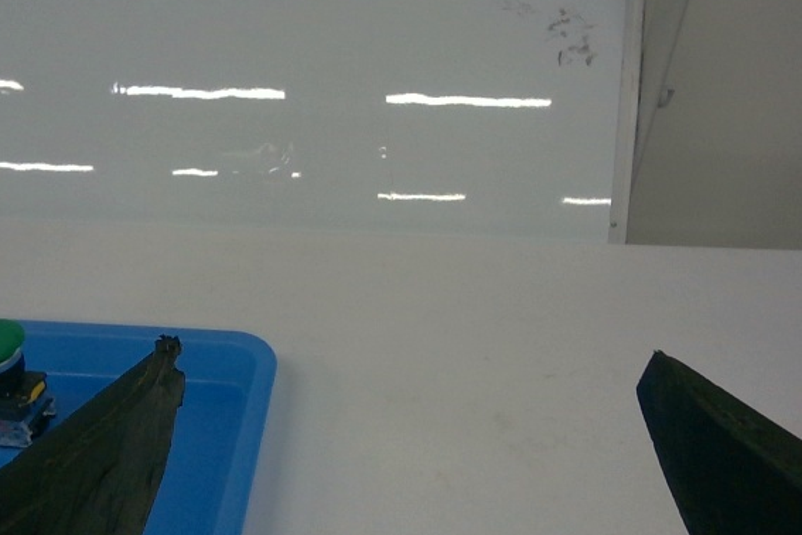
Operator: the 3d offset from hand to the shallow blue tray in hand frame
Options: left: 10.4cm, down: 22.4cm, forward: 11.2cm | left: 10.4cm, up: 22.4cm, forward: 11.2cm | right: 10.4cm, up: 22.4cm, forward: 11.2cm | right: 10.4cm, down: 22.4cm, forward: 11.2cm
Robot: left: 10.4cm, down: 22.4cm, forward: 11.2cm
